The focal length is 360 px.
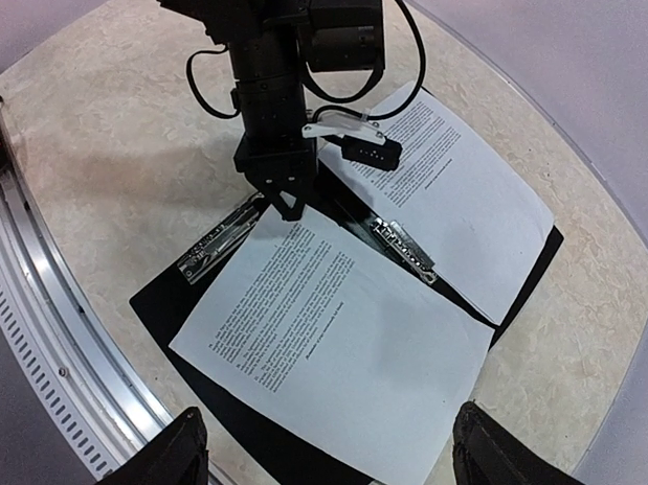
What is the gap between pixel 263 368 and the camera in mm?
337

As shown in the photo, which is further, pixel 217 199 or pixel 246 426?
pixel 217 199

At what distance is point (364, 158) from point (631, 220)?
565 millimetres

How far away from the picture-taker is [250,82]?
0.260 metres

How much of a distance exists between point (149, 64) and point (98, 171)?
0.623ft

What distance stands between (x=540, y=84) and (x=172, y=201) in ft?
2.049

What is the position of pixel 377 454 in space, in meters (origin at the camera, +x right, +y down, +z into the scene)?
(0.055, 0.221, 0.326)

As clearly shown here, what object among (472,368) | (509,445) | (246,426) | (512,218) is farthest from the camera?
(512,218)

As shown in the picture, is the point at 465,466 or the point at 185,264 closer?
the point at 465,466

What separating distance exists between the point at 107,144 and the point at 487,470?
1.631 ft

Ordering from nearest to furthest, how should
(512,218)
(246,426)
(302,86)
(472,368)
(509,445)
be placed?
(509,445) → (302,86) → (246,426) → (472,368) → (512,218)

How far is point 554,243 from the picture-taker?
44.2cm

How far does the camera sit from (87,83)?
16.71 inches

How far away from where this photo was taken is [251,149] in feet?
0.939

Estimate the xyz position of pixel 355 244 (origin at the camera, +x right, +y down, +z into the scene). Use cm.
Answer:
(3.5, 0.2, 39.3)

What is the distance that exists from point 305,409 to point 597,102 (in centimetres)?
63.8

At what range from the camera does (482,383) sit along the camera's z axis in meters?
0.368

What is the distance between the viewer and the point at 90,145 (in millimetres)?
394

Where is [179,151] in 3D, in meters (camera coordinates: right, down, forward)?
(-0.178, -0.113, 0.408)

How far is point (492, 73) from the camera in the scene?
53.4 centimetres

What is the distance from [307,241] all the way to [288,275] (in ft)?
0.137

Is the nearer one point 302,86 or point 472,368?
point 302,86

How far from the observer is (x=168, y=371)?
329 millimetres
